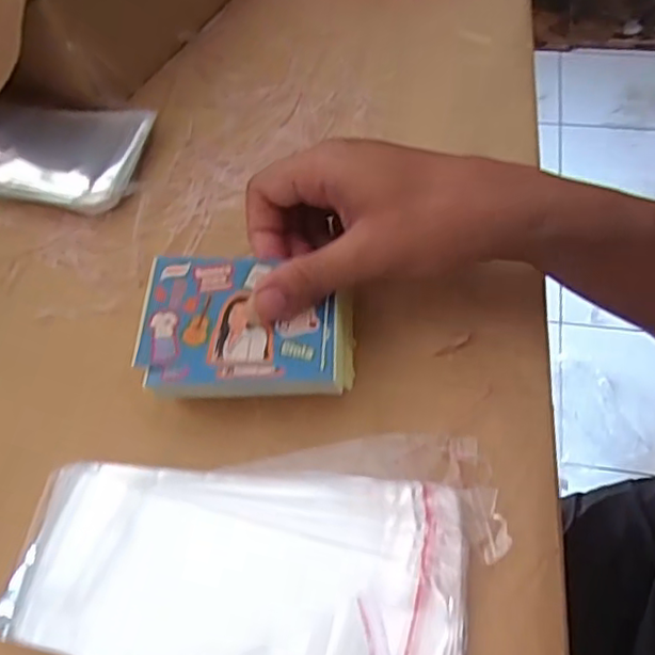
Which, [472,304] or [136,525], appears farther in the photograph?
[472,304]

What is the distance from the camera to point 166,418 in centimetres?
35.0

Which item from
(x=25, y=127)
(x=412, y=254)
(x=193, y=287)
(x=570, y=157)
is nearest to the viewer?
(x=412, y=254)

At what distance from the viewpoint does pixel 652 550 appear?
427 millimetres

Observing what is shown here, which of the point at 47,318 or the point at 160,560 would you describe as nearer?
the point at 160,560

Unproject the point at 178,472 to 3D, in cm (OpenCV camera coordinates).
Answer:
(-7.1, 6.8, 33.2)

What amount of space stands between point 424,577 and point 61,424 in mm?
196

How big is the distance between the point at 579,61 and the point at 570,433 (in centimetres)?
120.5

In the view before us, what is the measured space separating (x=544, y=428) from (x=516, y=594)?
77mm

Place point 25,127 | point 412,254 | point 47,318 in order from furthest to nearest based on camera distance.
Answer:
point 25,127, point 47,318, point 412,254

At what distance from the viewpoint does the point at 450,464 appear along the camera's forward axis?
0.32 m

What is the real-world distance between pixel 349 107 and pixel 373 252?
0.18m

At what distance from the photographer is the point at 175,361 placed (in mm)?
325

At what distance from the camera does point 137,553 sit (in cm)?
31.2

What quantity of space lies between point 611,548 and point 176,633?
0.920ft

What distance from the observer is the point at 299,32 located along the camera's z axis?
51.1cm

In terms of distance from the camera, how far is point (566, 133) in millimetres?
1713

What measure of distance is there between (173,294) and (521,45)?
13.03 inches

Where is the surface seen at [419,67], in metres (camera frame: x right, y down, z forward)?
(0.069, -0.195, 0.478)

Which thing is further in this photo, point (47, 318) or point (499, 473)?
point (47, 318)

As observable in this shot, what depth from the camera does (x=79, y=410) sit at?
0.36 meters

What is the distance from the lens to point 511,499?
0.30 meters

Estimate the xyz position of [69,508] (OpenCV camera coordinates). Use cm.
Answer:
(-11.8, 8.2, 32.3)
